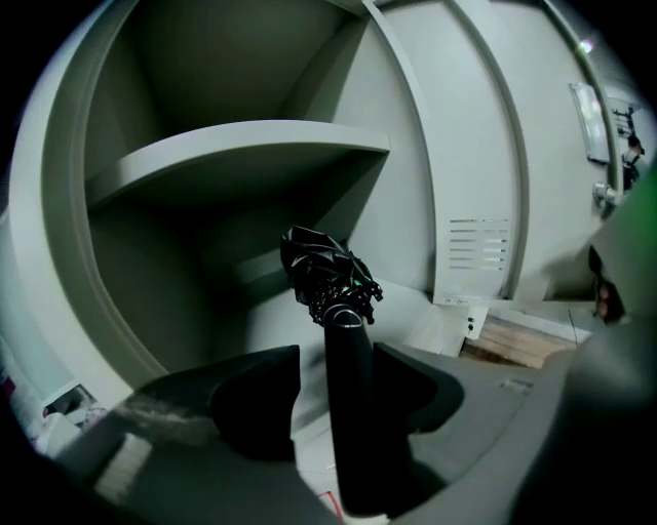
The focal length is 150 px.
**In the actual world, the spot at pixel (329, 192) is how far from the spot at pixel (274, 263)? In centimetres, please. Format: JSON**
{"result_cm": 25.9}

**Along the viewing direction, how far away is the spot at pixel (443, 244)? In centimetres, please. Format: JSON**
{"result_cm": 15.5}

**Give me the range from the camera to the spot at pixel (329, 192). In centimetres, please. Format: JSON**
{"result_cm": 29.2}

**how far behind the spot at pixel (463, 179), depth-wise, is the spot at pixel (274, 263)? In centimetres, please. Format: JSON**
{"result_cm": 32.1}

**Okay, the spot at pixel (440, 167) versus the spot at pixel (278, 213): which one's closer to the camera? Format: JSON**
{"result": "spot at pixel (440, 167)"}

